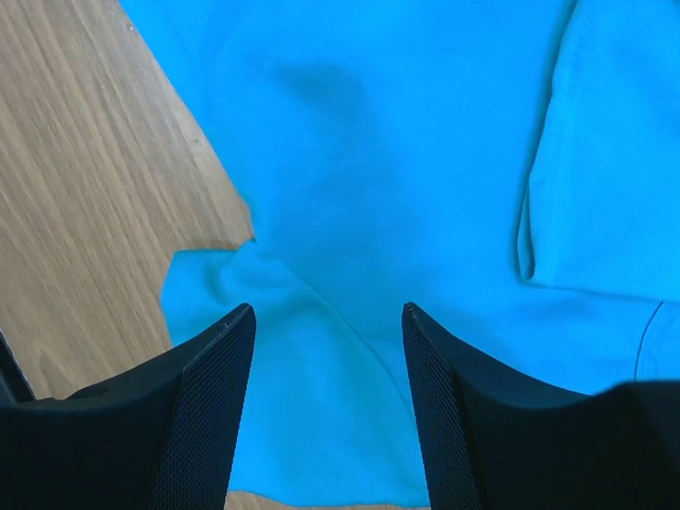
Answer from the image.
How far is it from the surface at x=652, y=340 over to the surface at x=541, y=18?
[A] 165 millimetres [B] 89 millimetres
A
From where this photo was taken, how far away is the surface at x=441, y=32?
[A] 183 millimetres [B] 105 millimetres
A
Seen from the camera, which is farther off, the surface at x=541, y=18 or the surface at x=652, y=340?
[A] the surface at x=652, y=340 [B] the surface at x=541, y=18
A
